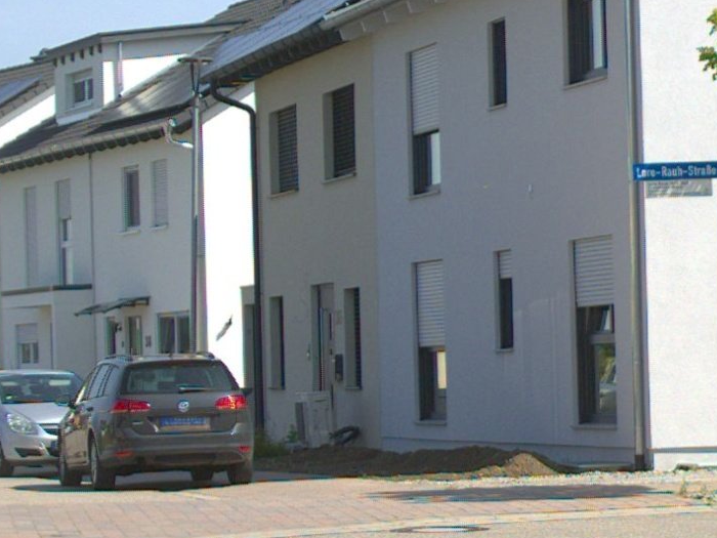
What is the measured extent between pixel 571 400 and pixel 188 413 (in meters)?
5.70

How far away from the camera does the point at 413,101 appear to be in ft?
159

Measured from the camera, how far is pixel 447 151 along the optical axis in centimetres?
4714

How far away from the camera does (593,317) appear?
133 ft

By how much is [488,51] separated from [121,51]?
2845cm

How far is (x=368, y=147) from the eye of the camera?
5174cm

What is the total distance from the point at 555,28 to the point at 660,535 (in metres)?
16.2

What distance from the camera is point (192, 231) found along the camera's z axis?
65222 mm

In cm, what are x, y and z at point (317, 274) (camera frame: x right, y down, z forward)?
(-63, 8, 5424)

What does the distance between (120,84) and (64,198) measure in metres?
2.67

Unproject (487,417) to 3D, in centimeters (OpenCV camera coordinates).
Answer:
(165, 190, 4502)

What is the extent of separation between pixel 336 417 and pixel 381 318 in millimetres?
1962

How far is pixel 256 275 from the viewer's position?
62892mm

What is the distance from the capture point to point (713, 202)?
99.6 ft

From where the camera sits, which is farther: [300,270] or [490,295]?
[300,270]

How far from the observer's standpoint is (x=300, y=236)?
5530cm

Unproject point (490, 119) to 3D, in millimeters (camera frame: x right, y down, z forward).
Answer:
(1673, -1892, 44687)

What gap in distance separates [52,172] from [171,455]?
3692 cm

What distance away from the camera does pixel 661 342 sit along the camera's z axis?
37.9 meters
